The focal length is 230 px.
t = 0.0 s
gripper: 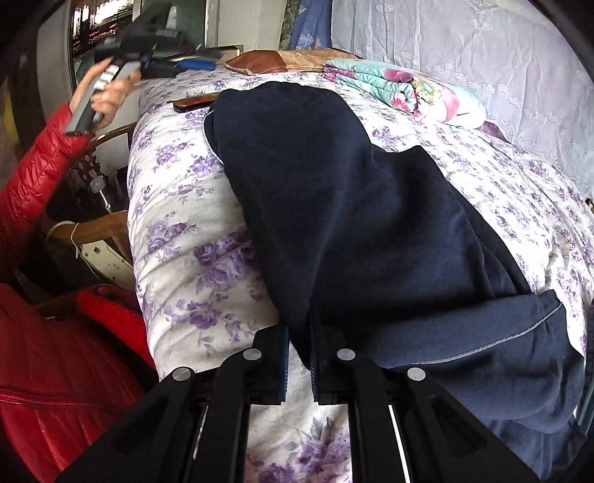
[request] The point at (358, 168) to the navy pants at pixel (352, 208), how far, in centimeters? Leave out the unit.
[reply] 5.5
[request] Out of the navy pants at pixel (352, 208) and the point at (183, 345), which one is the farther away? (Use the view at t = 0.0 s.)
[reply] navy pants at pixel (352, 208)
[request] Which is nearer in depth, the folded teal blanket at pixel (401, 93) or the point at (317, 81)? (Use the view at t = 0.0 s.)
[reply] folded teal blanket at pixel (401, 93)
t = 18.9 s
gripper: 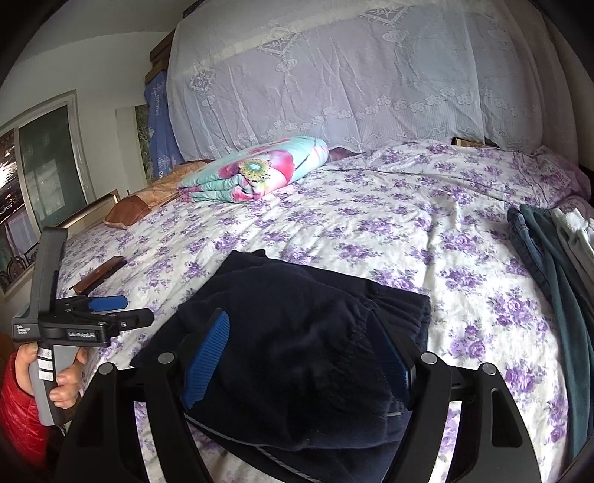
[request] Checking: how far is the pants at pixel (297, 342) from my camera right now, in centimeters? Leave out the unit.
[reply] 16.6
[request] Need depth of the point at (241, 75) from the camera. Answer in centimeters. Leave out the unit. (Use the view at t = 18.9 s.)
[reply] 76.2
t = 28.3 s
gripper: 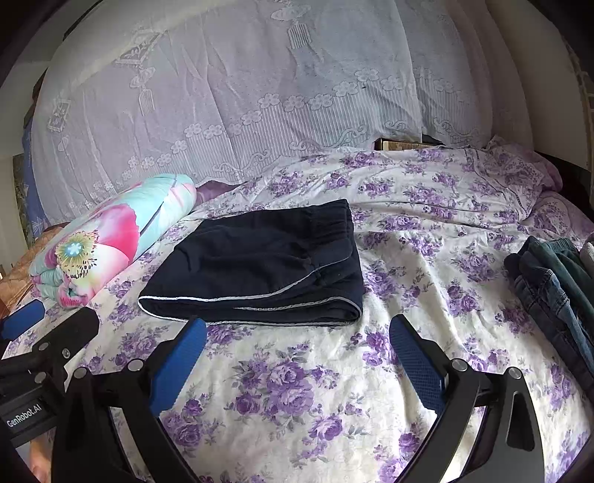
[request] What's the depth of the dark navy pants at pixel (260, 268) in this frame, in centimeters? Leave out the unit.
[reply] 23.8
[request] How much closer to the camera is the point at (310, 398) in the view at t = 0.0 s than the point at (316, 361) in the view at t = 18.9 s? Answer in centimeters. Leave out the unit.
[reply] 4.6
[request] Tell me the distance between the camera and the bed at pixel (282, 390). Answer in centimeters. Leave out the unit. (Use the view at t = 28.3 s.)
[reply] 14.5
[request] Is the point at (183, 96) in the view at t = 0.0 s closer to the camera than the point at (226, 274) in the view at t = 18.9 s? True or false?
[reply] false
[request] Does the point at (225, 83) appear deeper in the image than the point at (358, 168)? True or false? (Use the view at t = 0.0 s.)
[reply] true
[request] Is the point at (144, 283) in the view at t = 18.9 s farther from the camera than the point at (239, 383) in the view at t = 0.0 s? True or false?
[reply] true
